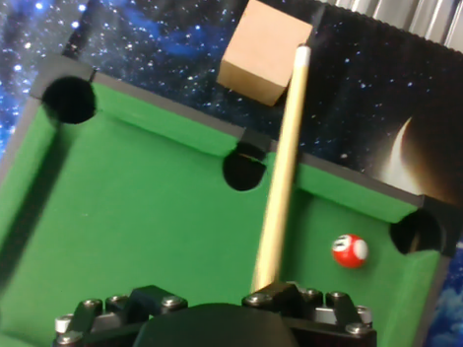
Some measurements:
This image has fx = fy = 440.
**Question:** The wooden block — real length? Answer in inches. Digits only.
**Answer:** 3.1

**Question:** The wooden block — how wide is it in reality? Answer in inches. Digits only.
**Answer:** 2.1

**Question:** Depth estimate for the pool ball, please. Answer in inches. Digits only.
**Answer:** 13.0

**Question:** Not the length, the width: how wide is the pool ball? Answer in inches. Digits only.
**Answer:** 1.0

